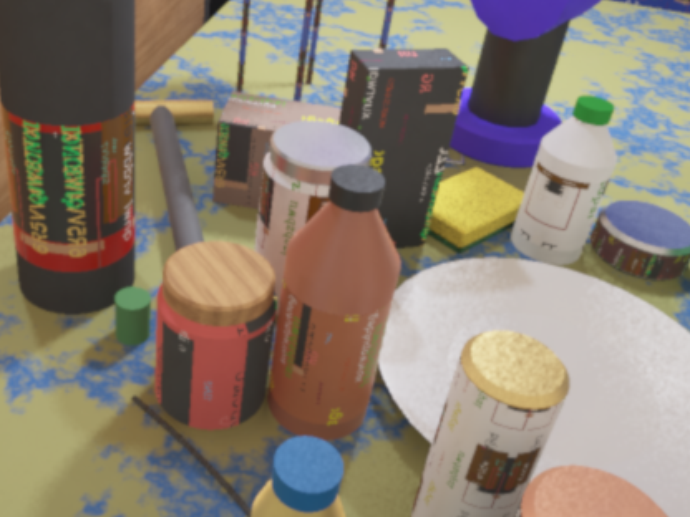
For this image, is the hammer near [173, 161] less than 100 cm away from the camera? Reply YES or NO.
YES.
What's the 3D distance the hammer near [173, 161] to the jar near [214, 333]? Measure in cm. Number only.
30.7
Distance of the point at [505, 337] from the lens? Measure in cm. Number only.
40.9
